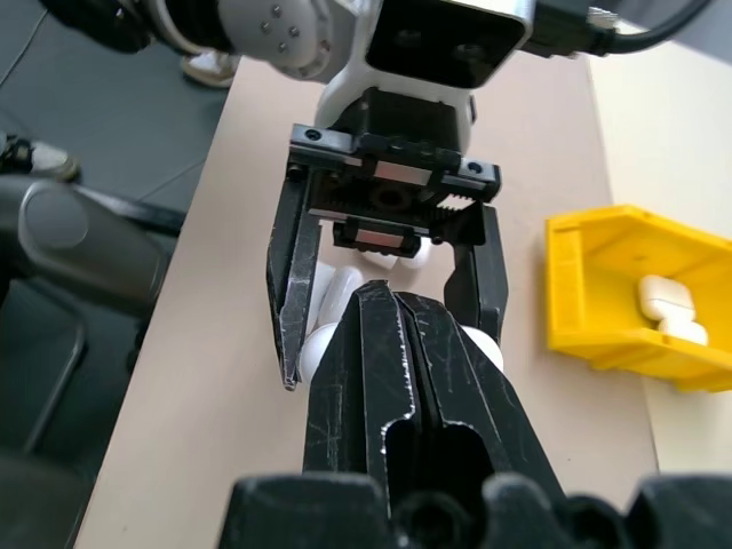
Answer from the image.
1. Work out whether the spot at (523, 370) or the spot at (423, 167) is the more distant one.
spot at (523, 370)
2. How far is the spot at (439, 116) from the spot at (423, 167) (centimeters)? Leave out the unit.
1.9
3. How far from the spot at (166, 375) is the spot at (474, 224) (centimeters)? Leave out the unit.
20.3
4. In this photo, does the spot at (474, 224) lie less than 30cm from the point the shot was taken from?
Yes.
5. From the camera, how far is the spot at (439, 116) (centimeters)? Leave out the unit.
15.2
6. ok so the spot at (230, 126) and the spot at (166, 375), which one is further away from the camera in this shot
spot at (230, 126)
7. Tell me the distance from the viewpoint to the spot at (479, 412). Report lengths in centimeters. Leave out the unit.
6.1
